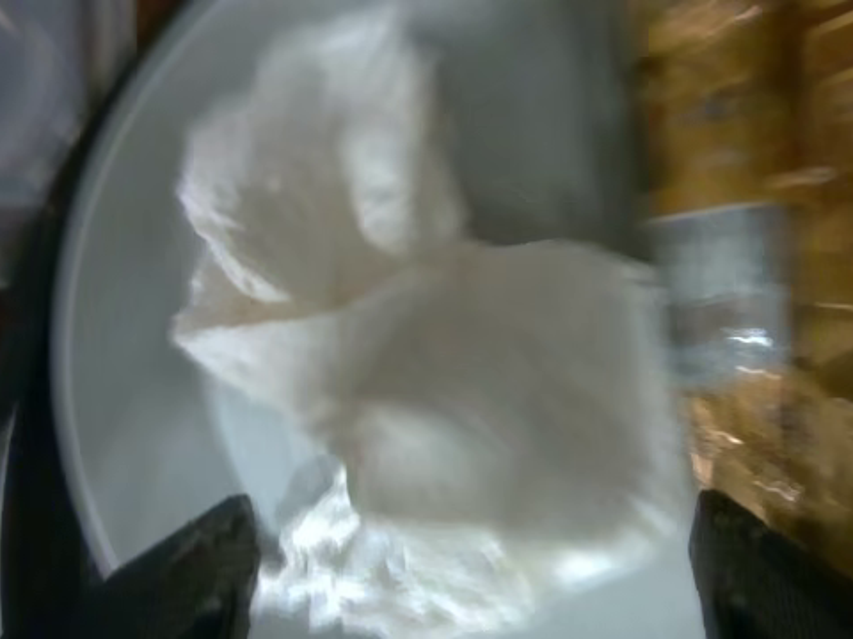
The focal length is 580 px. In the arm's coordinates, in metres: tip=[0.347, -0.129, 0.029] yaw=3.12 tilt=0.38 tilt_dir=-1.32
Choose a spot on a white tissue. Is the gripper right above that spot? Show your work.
White tissue: at (455, 355)
Spot straight below the gripper: (474, 519)
Offset right in the image ≈ -0.003 m
Offset up in the image ≈ 0.029 m
Image right, in the arm's axes = (cos(yaw), sin(yaw)) = (cos(3.12), sin(3.12)) = (-1.000, 0.022)
Image up, in the arm's axes = (-sin(yaw), cos(yaw)) = (-0.022, -1.000)
Move = offset right × image right + offset up × image up = -0.003 × (-1.000, 0.022) + 0.029 × (-0.022, -1.000) = (0.002, -0.029) m
Goal = tip + move = (0.347, -0.129) + (0.002, -0.029) = (0.349, -0.158) m
Distance to move = √(0.002² + (-0.029)²) = 0.029 m
Lined up (within 0.02 m)? 0.029 ≥ 0.02, so no
